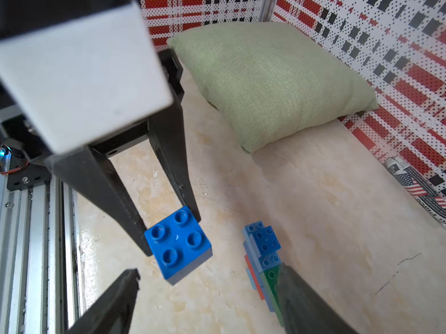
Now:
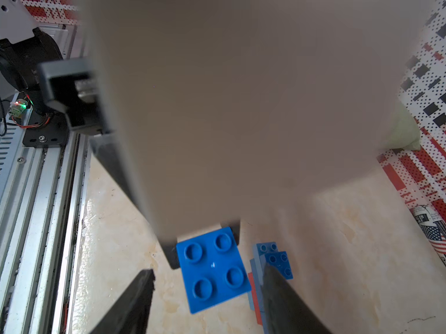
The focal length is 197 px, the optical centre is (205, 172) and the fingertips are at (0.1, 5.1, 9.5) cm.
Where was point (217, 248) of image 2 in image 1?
[177, 222]
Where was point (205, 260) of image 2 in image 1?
[170, 235]
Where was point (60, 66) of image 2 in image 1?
[10, 110]
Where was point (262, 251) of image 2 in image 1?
[250, 231]
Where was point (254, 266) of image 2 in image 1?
[247, 249]
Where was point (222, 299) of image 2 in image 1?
[188, 261]
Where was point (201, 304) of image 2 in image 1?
[171, 269]
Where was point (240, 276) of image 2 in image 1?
[199, 237]
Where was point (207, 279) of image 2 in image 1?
[173, 248]
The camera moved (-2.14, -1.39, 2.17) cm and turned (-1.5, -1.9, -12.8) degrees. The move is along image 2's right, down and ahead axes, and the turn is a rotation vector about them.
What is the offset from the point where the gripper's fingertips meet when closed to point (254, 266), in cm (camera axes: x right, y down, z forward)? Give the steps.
Same point in image 1: (247, 249)
Lens distortion: small, but non-square pixels can throw off triangulation
Depth by eye ≈ 29.6 cm
Right of the camera ≈ 7.3 cm
Down from the camera ≈ 13.3 cm
From the fingertips = (right, down, depth) − fingertips = (7.3, 13.3, 29.6) − (0.1, 5.1, 9.5) = (7.2, 8.2, 20.1) cm
Between the fingers? no
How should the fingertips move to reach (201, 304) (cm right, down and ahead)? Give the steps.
Same point in image 1: (171, 269)
Lens distortion: small
Without the rotation = (171, 269) rotated by (1.5, 1.9, 12.8) degrees = (158, 253)
Disparity in y = 253 − 304 = -51 px
Pixels from centre = 253 − 172 = 81 px
Depth = (focal length × move down − pixels from centre × move ahead) ÷ disparity = (197 × (-1.39) − 81 × 2.17) ÷ (-51) = (-273.83 − 175.77) ÷ (-51) = -449.6 ÷ (-51) = 8.8 cm
Right of the camera ≈ -0.2 cm
Down from the camera ≈ 5.6 cm
From the fingertips = (right, down, depth) − fingertips = (-0.2, 5.6, 8.8) − (0.1, 5.1, 9.5) = (-0.3, 0.5, -0.7) cm
Between the fingers? yes
